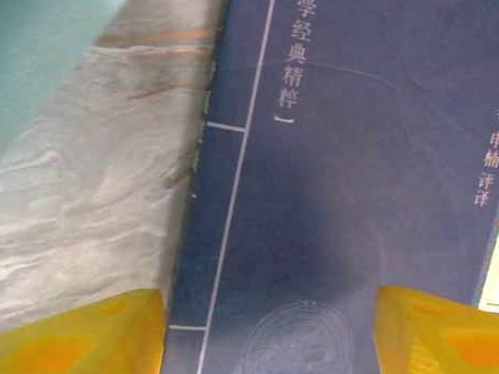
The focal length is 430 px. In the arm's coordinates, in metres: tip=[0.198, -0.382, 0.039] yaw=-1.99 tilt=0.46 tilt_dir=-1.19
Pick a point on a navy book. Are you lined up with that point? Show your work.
Navy book: pixel (402, 134)
Where the gripper would land: (239, 277)
Gap right in the image ≈ 0.045 m
Gap up in the image ≈ 0.036 m
Image right, in the arm's axes = (cos(yaw), sin(yaw)) = (cos(-1.99), sin(-1.99)) = (-0.407, -0.913)
Image up, in the arm's axes = (-sin(yaw), cos(yaw)) = (0.913, -0.407)
Move = gap right × image right + gap up × image up = 0.045 × (-0.407, -0.913) + 0.036 × (0.913, -0.407) = (0.015, -0.056) m
New position = tip + move = (0.198, -0.382) + (0.015, -0.056) = (0.213, -0.438) m
Length of the move = √(0.015² + (-0.056)²) = 0.058 m
Lined up (within 0.02 m)? 0.058 ≥ 0.02, so no
